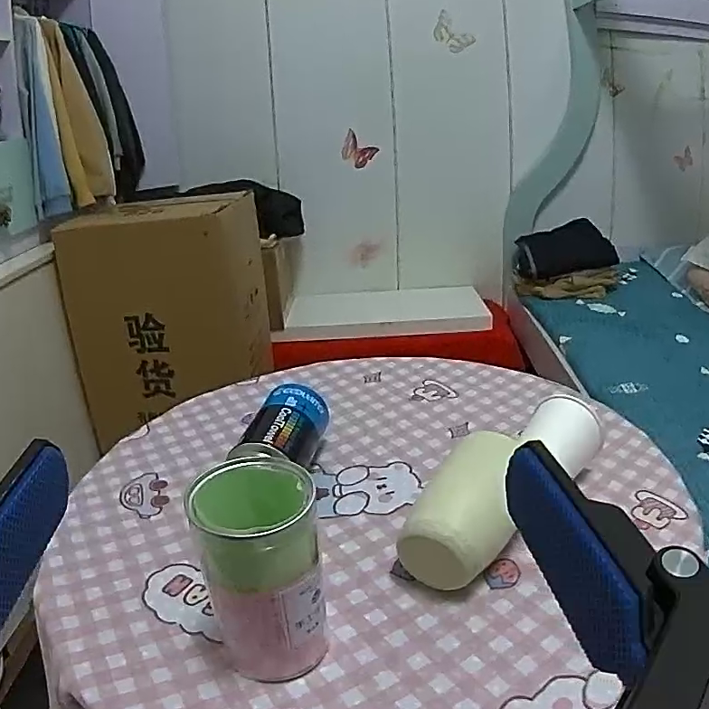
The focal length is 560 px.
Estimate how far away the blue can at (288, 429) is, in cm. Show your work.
Real span ≈ 6.3 cm
Opposite edges: (255, 415), (320, 444)
Apparent span = √((320 - 255)² + (444 - 415)²) = 71 px
Distance from the camera = focal length · real span / apparent span = 560 · 6.3 / 71 = 49.7 cm
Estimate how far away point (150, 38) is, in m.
1.691
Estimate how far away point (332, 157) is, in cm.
182.6
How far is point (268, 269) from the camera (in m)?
1.624
